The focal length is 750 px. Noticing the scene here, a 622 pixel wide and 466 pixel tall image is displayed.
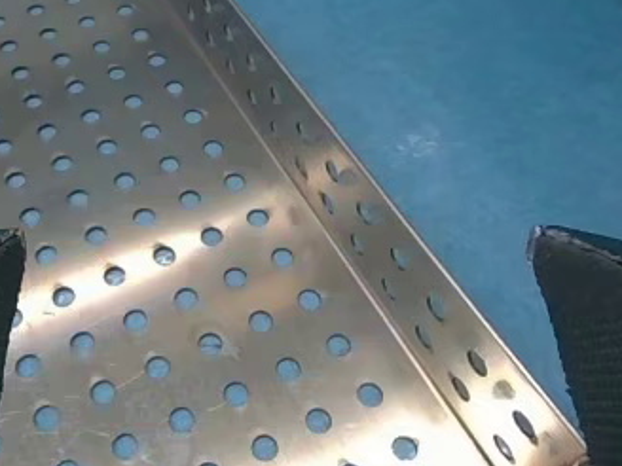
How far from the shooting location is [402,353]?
0.206 metres

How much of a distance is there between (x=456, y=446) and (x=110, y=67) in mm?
160

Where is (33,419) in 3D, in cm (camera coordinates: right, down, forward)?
(-6.9, 4.7, 18.3)

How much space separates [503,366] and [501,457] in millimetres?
29

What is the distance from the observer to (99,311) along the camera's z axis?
20.1cm

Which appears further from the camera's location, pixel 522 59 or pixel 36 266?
pixel 522 59

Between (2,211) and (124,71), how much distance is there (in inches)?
2.67

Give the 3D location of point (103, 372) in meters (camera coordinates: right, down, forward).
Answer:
(-0.054, 0.036, 0.192)

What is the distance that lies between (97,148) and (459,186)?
0.373 feet

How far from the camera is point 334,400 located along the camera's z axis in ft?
0.645

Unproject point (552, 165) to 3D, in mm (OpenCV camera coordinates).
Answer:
(75, -22, 249)

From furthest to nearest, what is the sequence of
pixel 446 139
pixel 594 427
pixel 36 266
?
1. pixel 446 139
2. pixel 36 266
3. pixel 594 427

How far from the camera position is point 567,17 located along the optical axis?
28.9cm

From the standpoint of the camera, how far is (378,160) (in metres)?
0.244

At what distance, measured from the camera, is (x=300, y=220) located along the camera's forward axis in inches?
8.83

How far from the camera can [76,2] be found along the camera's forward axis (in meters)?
0.267

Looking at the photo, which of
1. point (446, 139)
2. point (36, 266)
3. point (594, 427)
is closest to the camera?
point (594, 427)

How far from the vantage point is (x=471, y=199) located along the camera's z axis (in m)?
0.239

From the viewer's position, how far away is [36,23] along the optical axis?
0.259 metres

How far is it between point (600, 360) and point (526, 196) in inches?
6.02

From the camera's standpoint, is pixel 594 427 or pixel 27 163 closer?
pixel 594 427

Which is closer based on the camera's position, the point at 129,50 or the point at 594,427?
the point at 594,427

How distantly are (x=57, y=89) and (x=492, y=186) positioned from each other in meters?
0.144
